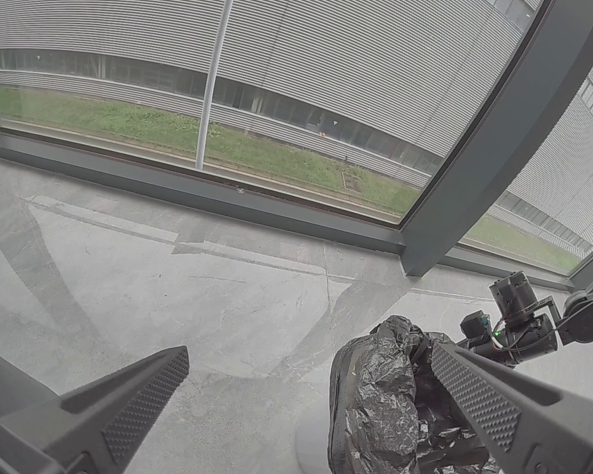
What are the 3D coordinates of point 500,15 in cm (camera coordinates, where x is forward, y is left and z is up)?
(32.7, -43.0, 46.7)

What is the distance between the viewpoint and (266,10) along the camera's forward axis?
0.391 metres

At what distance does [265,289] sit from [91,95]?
0.647 m

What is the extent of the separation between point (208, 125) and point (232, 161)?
11.6 cm

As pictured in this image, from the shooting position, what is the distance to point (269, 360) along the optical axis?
0.448 metres

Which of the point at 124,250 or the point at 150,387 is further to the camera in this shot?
the point at 124,250

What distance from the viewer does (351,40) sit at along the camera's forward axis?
16.80 inches

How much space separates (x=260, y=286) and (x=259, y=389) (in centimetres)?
21.1

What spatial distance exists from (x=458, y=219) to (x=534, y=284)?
3.371ft

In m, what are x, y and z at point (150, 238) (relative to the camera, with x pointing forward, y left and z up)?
(0.521, 0.321, -0.006)

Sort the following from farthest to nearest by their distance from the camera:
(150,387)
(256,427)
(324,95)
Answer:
(324,95) > (256,427) > (150,387)

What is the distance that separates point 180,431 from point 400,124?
0.745m

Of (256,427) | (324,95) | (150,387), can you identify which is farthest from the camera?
(324,95)

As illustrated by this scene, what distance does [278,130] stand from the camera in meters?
0.593

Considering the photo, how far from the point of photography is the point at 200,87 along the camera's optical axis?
0.509 m

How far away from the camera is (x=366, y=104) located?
1.723 ft

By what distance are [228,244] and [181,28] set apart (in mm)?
490

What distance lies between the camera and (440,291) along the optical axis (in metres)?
0.725

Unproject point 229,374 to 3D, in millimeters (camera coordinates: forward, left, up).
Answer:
(408, 116, -236)

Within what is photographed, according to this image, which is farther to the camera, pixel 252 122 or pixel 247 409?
pixel 252 122

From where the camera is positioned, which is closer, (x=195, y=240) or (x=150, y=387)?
(x=150, y=387)

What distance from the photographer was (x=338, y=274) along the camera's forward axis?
643 millimetres

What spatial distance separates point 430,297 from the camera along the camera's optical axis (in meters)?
0.693
